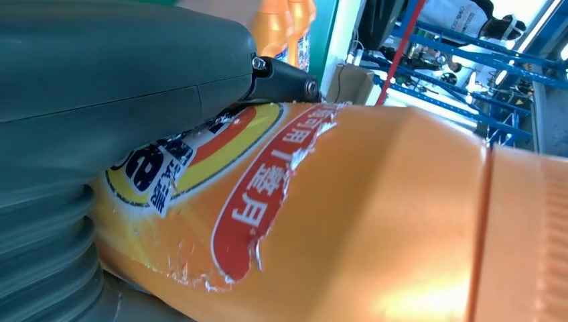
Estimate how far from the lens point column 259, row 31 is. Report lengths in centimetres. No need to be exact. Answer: Around 41 centimeters.
